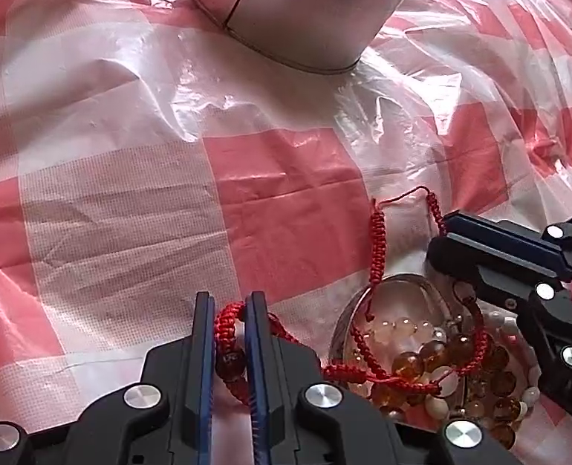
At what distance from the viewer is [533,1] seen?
0.444 metres

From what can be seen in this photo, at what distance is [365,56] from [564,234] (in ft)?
0.432

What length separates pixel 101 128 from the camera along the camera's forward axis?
0.408ft

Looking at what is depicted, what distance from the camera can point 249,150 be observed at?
5.76 inches

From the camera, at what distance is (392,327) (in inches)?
6.19

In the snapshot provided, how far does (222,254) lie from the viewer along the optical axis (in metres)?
0.133

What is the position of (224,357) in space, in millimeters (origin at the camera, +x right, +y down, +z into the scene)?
(-15, 33, 115)

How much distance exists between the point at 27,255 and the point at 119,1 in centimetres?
10.8

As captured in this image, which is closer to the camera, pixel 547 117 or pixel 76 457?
pixel 76 457

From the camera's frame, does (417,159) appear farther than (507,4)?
No

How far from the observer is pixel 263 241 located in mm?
141

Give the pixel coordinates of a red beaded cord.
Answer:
(226,328)

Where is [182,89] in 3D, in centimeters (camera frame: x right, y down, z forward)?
(-3.3, -4.7, 14.2)

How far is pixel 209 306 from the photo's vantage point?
115 mm

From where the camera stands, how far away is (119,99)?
12.9 cm

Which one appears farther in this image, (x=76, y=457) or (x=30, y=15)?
(x=30, y=15)

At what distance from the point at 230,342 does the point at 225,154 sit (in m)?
0.059

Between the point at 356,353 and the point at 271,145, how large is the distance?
0.075 metres
